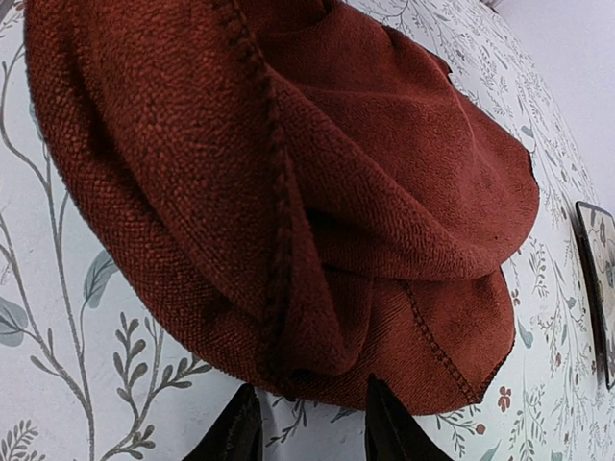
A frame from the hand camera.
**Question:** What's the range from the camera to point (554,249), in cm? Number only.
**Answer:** 24

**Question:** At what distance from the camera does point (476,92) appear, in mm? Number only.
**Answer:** 261

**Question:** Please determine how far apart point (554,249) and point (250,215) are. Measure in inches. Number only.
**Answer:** 12

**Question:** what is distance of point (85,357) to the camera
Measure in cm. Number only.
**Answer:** 8

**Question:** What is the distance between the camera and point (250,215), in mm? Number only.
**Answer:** 66

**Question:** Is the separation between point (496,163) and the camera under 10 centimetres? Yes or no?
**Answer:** No

